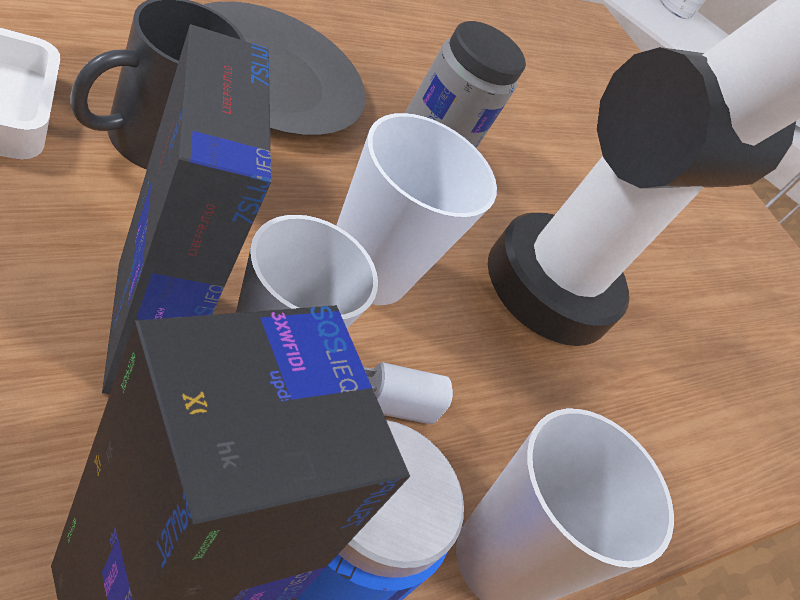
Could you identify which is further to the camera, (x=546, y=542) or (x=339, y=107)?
(x=339, y=107)

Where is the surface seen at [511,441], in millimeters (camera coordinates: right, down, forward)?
(75, 95, 562)

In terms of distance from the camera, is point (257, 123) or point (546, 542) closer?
point (257, 123)

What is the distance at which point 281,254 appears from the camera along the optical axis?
0.503m

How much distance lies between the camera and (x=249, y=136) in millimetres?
360

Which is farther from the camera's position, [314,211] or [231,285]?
[314,211]

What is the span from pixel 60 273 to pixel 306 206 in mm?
189

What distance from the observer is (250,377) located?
0.261m

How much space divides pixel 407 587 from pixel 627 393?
1.074 feet

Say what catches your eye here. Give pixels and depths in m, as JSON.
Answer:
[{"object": "box", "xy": [196, 188], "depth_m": 0.347}]

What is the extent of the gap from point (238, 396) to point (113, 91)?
425 millimetres

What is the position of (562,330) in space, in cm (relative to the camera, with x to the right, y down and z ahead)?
(12.2, 2.3, 62.8)

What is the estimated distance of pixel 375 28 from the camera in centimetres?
81.8

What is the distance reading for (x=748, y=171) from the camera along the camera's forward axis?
547 millimetres

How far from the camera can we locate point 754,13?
248.4cm

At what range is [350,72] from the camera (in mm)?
728

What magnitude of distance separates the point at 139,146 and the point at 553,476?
341 mm

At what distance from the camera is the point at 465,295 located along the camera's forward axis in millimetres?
633
